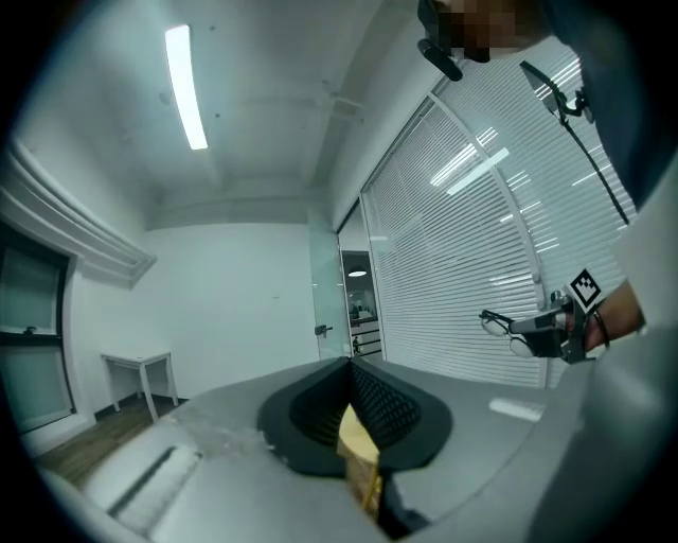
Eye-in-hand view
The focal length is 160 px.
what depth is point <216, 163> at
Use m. 1.624 m
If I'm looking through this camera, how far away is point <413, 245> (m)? 0.994 m
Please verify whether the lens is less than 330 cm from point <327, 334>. yes
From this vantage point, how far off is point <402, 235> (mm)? 1091 mm
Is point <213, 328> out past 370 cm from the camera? no
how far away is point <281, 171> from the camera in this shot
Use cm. 230.9 cm
